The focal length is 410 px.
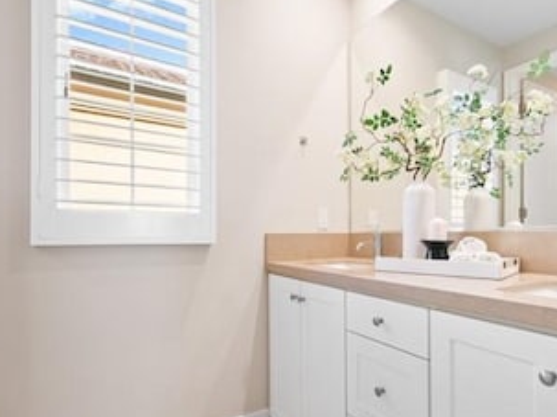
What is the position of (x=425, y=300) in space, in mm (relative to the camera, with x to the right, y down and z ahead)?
(388, 240, 1013)

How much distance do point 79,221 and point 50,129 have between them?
0.34m

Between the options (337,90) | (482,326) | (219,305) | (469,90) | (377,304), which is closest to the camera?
(482,326)

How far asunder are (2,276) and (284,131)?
4.29 feet

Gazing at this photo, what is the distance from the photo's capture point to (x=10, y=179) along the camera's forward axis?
1.57m

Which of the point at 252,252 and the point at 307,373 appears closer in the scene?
the point at 307,373

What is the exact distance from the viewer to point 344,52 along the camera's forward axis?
2384 mm

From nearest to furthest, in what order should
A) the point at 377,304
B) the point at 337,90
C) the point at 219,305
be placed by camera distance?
the point at 377,304 < the point at 219,305 < the point at 337,90

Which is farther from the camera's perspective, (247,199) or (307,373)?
(247,199)

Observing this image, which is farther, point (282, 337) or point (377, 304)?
point (282, 337)

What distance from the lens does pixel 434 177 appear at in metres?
1.80

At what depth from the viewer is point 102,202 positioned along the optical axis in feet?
5.49

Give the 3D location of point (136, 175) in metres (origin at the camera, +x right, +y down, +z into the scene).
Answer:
(-0.54, -0.12, 1.74)

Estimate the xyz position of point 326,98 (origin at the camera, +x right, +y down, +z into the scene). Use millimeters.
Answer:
(287, -600, 2282)

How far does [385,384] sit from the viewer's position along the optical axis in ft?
3.79

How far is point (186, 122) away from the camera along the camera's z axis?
6.13 feet

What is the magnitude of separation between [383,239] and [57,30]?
165cm

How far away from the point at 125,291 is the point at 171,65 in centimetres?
96

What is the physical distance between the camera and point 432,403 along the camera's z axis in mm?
974

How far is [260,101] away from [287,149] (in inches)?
10.5

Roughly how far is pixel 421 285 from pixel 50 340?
1358 millimetres

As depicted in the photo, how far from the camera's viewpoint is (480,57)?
5.22 feet

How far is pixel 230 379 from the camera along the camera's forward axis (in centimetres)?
193
